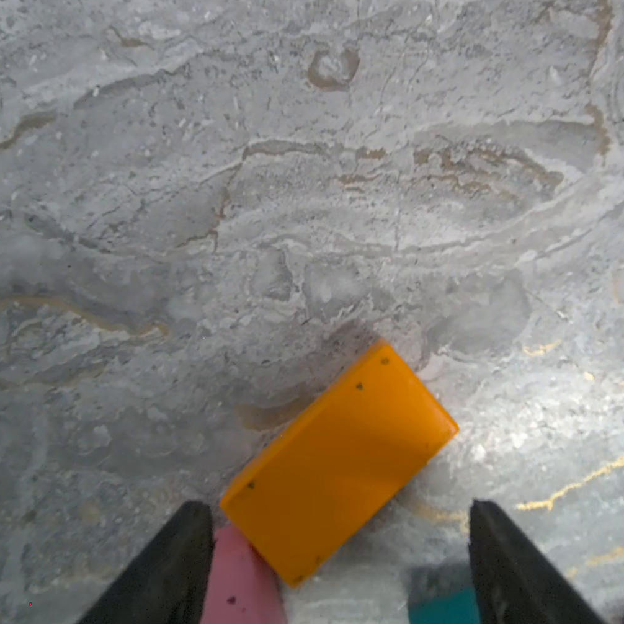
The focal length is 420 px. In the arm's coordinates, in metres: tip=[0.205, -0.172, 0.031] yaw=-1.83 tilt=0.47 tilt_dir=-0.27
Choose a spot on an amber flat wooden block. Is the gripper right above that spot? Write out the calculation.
Amber flat wooden block: at (338, 458)
Where the gripper would land: (341, 503)
Offset right in the picture ~ -0.001 m
Offset up in the picture ~ 0.011 m
Picture right, in the arm's axes = (cos(yaw), sin(yaw)) = (cos(-1.83), sin(-1.83)) = (-0.256, -0.967)
Picture up, in the arm's axes = (-sin(yaw), cos(yaw)) = (0.967, -0.256)
Move = offset right * picture right + offset up * picture up = -0.001 * (-0.256, -0.967) + 0.011 * (0.967, -0.256) = (0.011, -0.002) m
Target = tip + move = (0.205, -0.172) + (0.011, -0.002) = (0.216, -0.174) m
Length of the move = sqrt(0.011**2 + (-0.002)**2) = 0.011 m
Lined up (within 0.02 m)? 0.011 < 0.02, so yes
